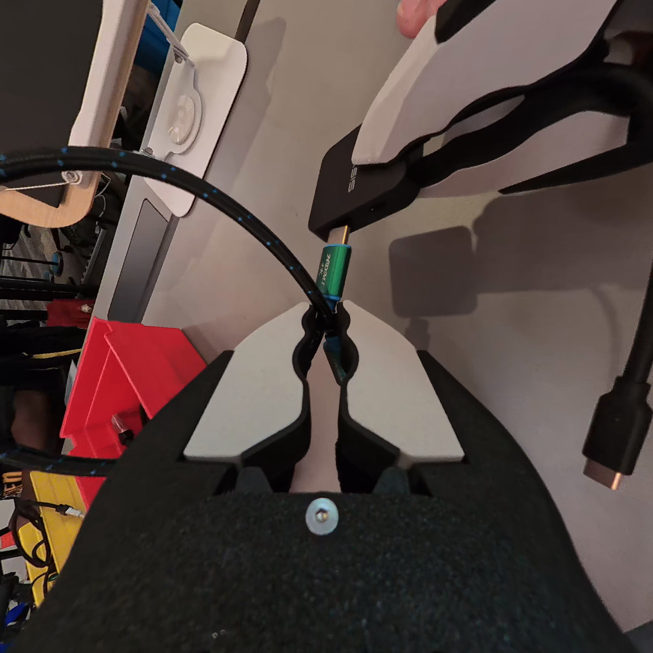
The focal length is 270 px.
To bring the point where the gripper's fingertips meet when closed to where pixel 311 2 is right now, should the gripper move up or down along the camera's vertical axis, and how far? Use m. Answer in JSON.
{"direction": "up", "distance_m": 0.318}

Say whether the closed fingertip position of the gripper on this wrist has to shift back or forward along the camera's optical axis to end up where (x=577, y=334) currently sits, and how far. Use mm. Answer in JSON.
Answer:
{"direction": "forward", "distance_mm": 30}

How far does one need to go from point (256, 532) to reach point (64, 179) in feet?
1.26

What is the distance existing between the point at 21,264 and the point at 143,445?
16.664ft

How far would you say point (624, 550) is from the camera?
163mm

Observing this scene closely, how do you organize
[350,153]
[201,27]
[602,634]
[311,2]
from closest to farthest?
[602,634]
[350,153]
[311,2]
[201,27]

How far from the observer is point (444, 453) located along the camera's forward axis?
2.49 inches

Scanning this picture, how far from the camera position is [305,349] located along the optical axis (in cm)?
10.0

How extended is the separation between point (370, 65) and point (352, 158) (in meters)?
0.19

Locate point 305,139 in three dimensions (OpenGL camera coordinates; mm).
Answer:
(-21, 193, -283)

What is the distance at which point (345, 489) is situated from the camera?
26.3 centimetres

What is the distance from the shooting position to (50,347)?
1104mm

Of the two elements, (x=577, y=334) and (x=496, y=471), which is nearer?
(x=496, y=471)

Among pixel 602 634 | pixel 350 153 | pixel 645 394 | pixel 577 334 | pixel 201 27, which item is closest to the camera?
pixel 602 634

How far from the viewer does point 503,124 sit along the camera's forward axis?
0.352 feet

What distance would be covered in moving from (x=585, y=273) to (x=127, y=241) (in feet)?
2.05

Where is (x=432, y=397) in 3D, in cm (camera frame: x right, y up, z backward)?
(3.0, -2.0, -7.7)

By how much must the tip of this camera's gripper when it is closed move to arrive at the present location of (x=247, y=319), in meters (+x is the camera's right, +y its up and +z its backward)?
(-0.096, -0.001, -0.191)

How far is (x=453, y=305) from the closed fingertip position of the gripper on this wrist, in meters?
0.12

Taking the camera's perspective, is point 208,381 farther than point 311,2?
No

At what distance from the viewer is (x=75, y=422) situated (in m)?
0.39

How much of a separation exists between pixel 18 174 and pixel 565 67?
161mm

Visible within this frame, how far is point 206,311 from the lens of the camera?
0.38m

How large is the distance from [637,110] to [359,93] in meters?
0.23

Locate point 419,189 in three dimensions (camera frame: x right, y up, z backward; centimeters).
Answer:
(4.1, 6.0, -12.0)

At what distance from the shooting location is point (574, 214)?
0.17m

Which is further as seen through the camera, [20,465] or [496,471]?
[20,465]
